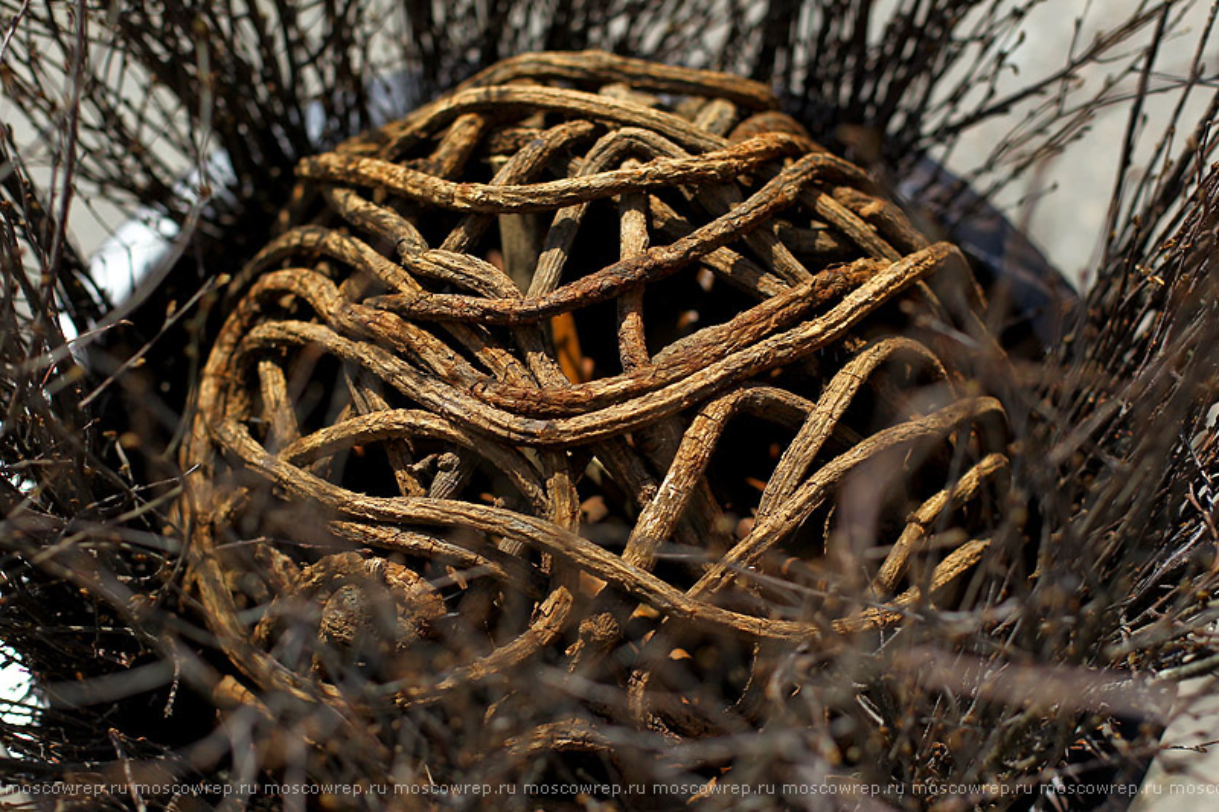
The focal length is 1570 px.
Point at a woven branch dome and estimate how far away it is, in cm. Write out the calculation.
Position in the image: (591, 407)
Edges: (183, 456), (1000, 358)
Apparent size = √((1000 − 183)² + (456 − 358)²) = 823 px
Actual size ≈ 31.0 cm
Depth = focal length × actual size / apparent size = 1570 × 31.0 / 823 = 59.1 cm
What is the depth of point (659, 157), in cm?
60.0
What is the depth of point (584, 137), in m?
0.613
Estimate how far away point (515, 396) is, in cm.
55.9
